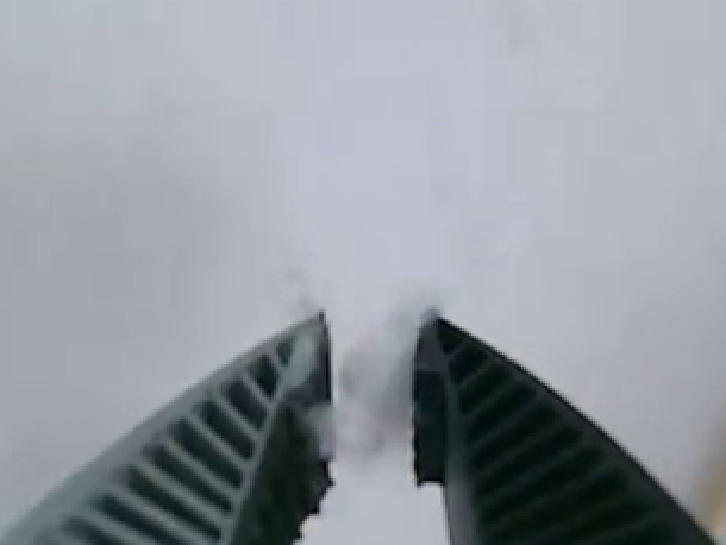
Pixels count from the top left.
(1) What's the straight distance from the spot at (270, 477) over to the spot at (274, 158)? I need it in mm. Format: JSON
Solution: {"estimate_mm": 79}
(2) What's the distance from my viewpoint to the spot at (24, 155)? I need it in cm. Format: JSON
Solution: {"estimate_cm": 18}
